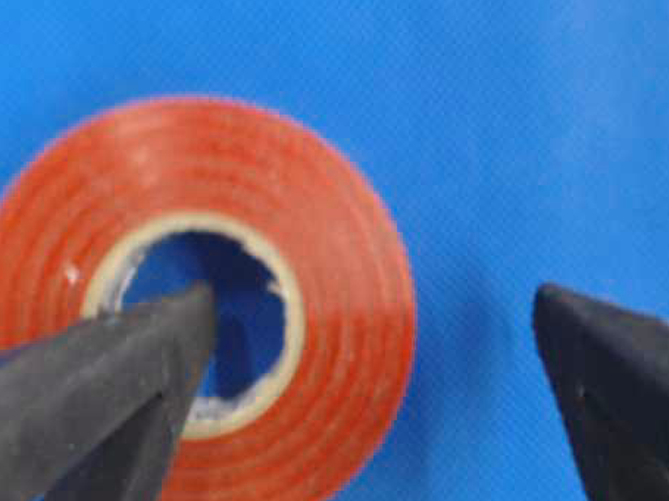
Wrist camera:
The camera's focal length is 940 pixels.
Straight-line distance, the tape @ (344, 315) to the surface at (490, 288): 3.7 centimetres.
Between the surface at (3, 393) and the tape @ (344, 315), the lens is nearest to the surface at (3, 393).
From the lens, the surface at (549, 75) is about 17.8 centimetres away.
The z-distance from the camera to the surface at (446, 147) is 17.7 centimetres.
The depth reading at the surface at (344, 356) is 15.5 centimetres.
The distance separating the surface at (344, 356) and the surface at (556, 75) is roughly 6.9 centimetres.
